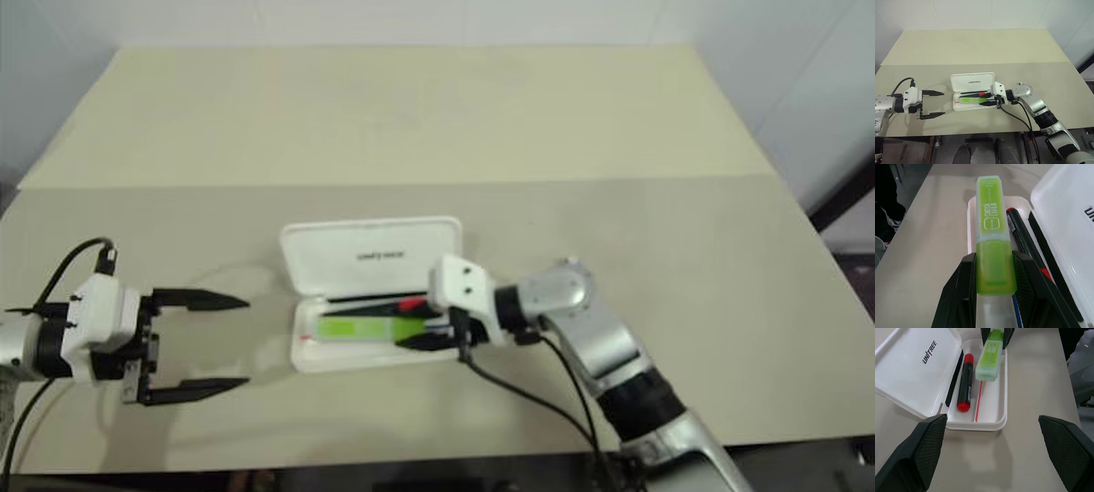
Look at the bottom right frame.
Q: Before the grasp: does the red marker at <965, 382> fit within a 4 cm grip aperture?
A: yes
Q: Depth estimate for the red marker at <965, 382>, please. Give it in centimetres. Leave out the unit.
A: 21.1
